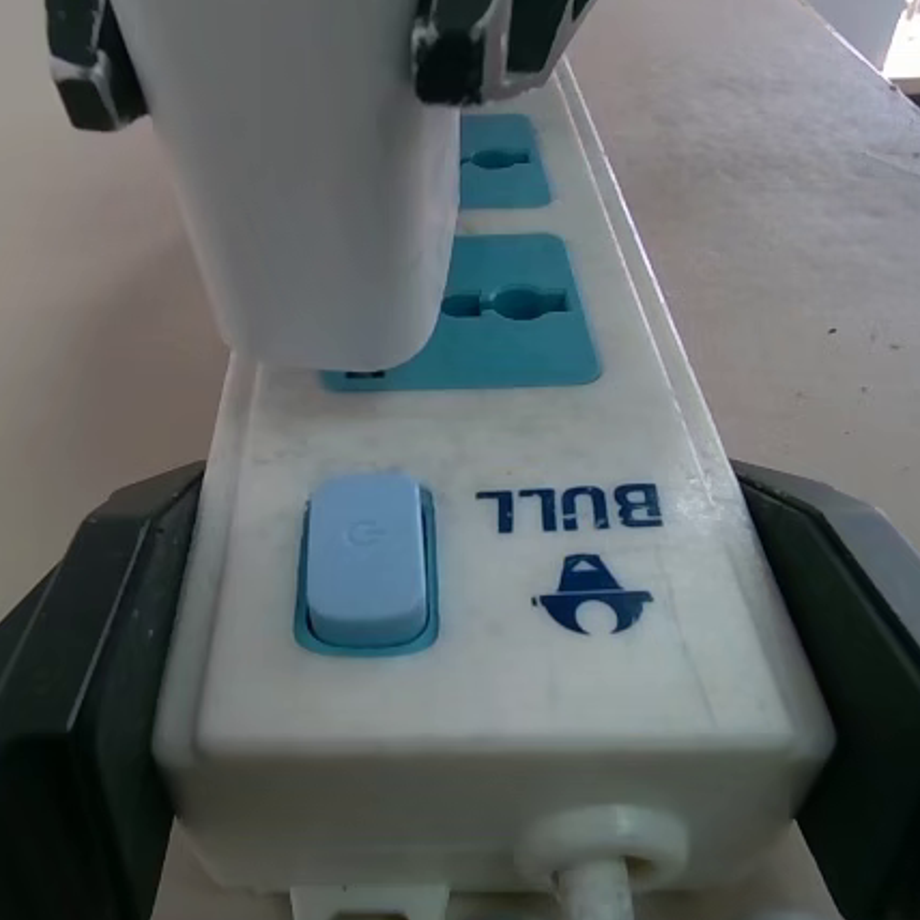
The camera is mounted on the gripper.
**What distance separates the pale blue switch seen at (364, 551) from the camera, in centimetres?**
Roughly 7.8 cm

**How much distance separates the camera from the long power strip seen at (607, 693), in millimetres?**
Roughly 70 mm

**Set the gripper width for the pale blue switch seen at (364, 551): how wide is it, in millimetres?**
Roughly 10 mm

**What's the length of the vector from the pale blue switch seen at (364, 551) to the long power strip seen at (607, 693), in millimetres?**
Roughly 24 mm

